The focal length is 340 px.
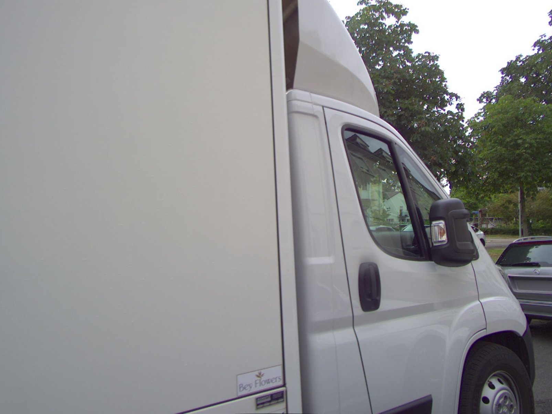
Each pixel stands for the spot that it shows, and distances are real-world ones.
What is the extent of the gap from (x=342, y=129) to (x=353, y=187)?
0.91ft

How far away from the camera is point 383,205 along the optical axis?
1.65 m

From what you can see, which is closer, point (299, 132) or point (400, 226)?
point (299, 132)

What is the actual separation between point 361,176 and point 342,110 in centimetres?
38

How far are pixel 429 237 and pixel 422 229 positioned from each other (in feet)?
0.38

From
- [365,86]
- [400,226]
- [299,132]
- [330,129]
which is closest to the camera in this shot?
[299,132]

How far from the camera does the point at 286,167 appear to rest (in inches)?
58.2

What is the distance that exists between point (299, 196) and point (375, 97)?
943 millimetres

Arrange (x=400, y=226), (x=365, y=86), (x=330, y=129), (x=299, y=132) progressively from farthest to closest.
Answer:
(x=365, y=86), (x=400, y=226), (x=330, y=129), (x=299, y=132)

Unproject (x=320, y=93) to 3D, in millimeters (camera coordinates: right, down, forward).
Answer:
(230, -558, 1736)

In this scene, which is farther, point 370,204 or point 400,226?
point 400,226

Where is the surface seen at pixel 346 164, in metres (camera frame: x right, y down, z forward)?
(0.35, -0.20, 1.67)

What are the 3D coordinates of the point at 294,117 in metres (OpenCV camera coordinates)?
(0.08, -0.36, 1.40)

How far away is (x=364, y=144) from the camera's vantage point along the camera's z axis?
1.76 metres

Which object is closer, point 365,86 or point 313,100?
point 313,100

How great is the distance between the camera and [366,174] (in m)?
1.60

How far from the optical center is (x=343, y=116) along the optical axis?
5.77 ft

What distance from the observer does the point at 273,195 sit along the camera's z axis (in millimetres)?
1196

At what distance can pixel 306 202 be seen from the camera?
1.57 metres

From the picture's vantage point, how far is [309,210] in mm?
1363

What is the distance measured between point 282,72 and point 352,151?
0.52 meters

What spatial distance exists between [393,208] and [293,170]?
0.68m

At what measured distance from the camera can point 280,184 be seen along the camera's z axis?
4.67 ft
